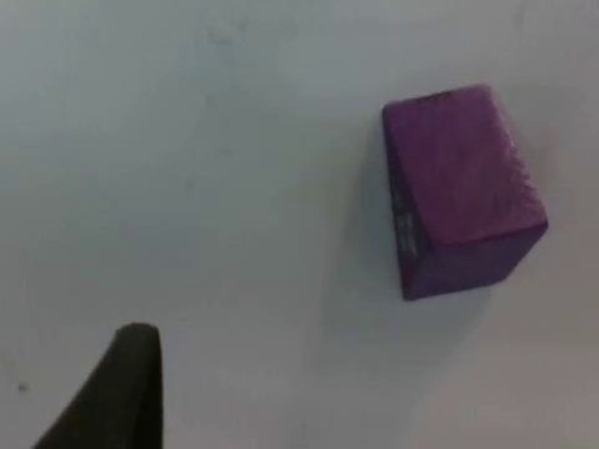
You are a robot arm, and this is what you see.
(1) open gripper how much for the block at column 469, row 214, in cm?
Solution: 3.6 cm.
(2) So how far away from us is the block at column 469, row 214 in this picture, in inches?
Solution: 7.3 in.
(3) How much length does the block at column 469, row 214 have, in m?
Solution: 0.057 m.
